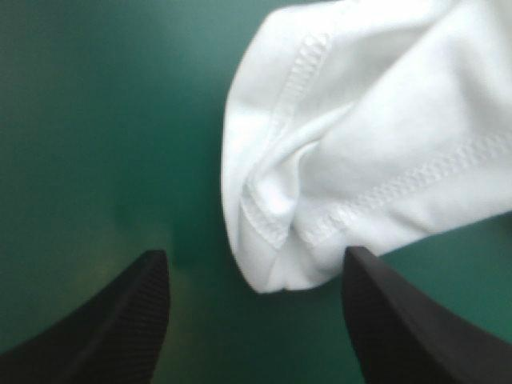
[request] For a straight-on approach to the cloth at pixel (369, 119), what lateral and vertical repositioning does the gripper need first (mm)?
[reply] 30 mm to the right, 47 mm up
[request] How far is the cloth from where the picture was taken (mm)?
[reply] 107 mm
